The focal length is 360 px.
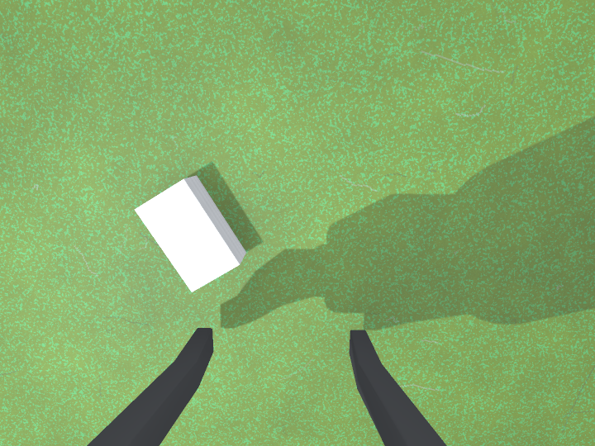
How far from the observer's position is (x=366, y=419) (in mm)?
199

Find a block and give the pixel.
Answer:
(192, 232)

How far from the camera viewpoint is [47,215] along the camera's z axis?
0.177 meters

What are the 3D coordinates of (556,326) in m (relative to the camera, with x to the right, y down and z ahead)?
(0.133, 0.053, 0.186)

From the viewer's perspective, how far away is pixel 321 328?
0.188 metres

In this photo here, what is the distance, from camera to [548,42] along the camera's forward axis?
0.158 meters

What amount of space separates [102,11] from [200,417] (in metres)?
0.207

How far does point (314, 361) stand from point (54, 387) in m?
0.142

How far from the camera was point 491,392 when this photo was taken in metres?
0.194

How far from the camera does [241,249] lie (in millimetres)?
175

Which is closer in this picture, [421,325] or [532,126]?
[532,126]

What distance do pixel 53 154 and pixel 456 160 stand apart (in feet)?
0.624

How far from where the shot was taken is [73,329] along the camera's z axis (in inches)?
7.47

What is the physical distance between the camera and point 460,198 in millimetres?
173

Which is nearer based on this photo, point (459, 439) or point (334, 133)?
point (334, 133)

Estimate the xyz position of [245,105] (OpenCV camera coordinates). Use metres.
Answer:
(-0.024, -0.054, 0.165)

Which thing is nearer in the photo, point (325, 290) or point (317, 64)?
point (317, 64)

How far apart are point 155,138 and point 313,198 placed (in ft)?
0.260
